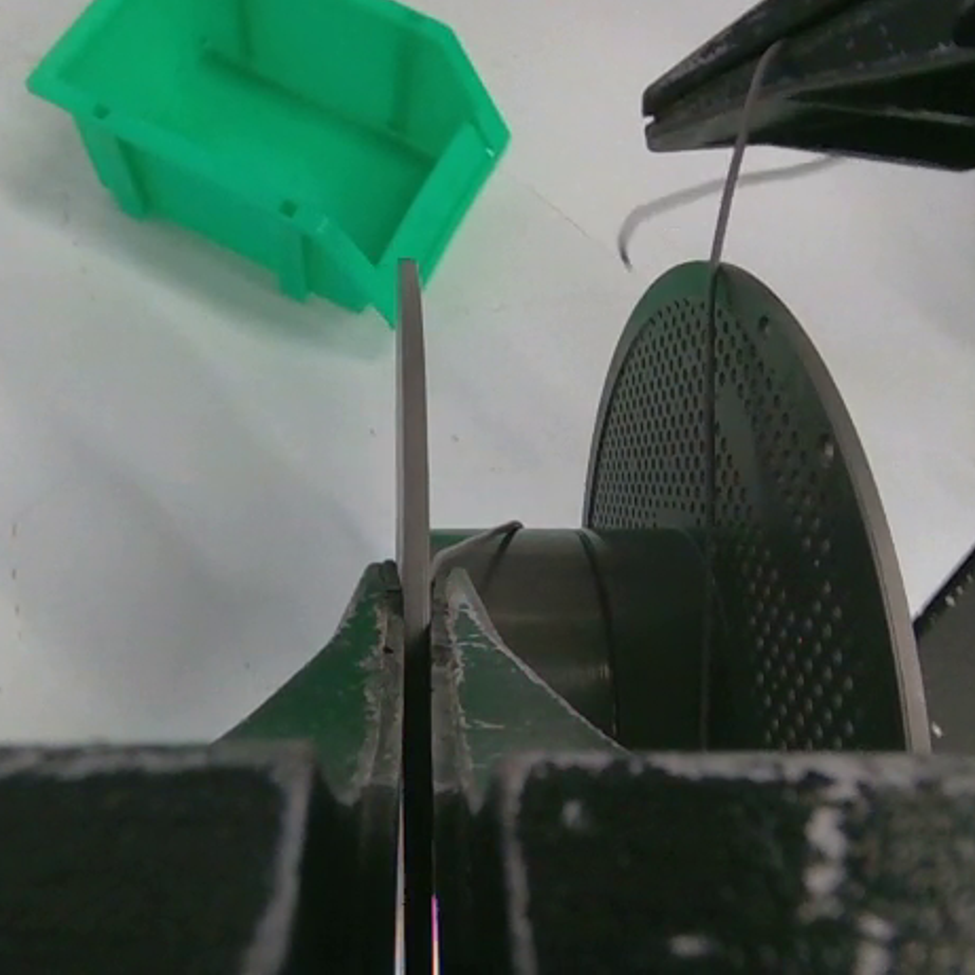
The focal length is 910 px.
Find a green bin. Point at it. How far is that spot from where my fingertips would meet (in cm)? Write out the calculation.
Where the fingertips would meet: at (424, 585), depth ≈ 14.9 cm
Green bin: at (292, 130), depth ≈ 46.6 cm
Forward = object depth − fingertip depth = 46.6 − 14.9 = 31.7 cm
Right of the fingertips ≈ -7.1 cm
Down from the fingertips ≈ -19.3 cm
Total distance = √(forward² + right² + down²) = √(31.7² + (-7.1)² + (-19.3)²) = 37.8 cm
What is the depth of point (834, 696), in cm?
12.8
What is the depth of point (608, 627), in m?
0.183
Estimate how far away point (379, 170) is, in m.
0.463
